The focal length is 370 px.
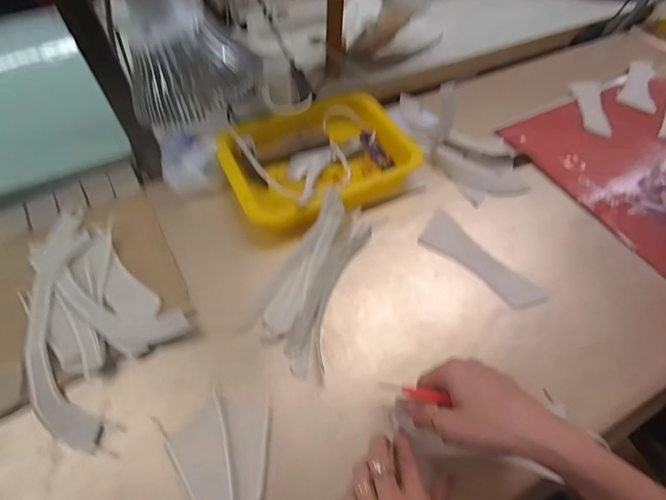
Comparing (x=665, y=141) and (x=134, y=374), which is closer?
(x=134, y=374)

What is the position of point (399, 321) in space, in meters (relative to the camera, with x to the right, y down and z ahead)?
(0.073, 0.079, 0.406)

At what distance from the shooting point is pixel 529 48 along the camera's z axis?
2.711 feet

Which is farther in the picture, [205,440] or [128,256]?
[128,256]

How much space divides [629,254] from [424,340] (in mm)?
294

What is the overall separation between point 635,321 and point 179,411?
1.608 feet

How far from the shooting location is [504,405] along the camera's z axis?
28.0 centimetres

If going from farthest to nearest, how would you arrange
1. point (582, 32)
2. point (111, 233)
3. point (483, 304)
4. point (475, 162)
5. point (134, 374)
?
point (582, 32), point (475, 162), point (111, 233), point (483, 304), point (134, 374)

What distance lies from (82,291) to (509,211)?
53.2cm

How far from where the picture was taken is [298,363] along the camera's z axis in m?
0.380

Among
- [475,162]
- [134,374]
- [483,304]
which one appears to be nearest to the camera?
[134,374]

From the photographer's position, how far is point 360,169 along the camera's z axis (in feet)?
1.755

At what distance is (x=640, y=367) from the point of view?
37.7cm

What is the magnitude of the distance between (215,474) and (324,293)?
0.200m

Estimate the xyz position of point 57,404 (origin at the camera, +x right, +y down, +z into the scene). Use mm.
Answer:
(-265, 148, 351)

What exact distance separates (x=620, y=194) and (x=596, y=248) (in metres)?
0.106

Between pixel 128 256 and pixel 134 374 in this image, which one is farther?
pixel 128 256

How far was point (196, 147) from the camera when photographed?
491 mm

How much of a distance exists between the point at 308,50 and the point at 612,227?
571 millimetres

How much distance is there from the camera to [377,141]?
21.73 inches

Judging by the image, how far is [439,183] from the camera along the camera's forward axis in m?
0.522

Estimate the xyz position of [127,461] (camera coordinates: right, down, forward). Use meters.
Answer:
(-0.186, 0.192, 0.333)

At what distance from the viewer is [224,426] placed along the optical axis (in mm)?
344
